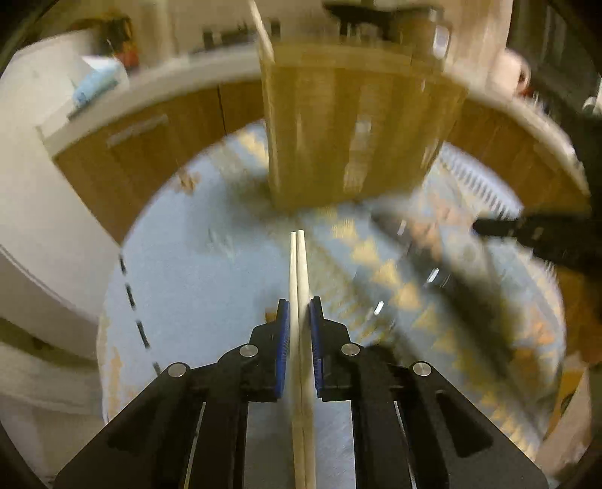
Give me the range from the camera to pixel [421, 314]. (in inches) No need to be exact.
Pixel [421, 314] sits about 7in away.

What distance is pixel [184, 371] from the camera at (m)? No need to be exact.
Roughly 0.06m.

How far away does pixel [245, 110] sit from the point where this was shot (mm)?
Close to 391mm.

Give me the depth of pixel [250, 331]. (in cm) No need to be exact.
Looks like 16cm.

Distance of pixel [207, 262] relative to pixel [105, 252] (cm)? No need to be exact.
That's roughly 50cm.

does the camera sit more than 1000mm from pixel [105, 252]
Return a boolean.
False

